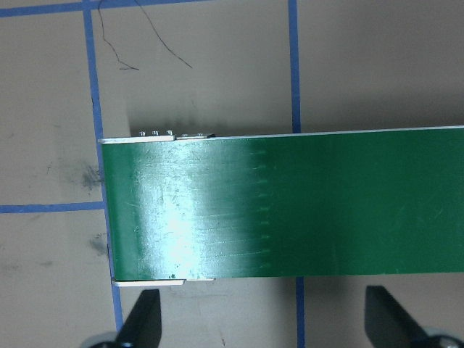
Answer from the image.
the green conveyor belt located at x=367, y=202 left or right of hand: right
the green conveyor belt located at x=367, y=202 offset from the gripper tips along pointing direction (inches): 7.4
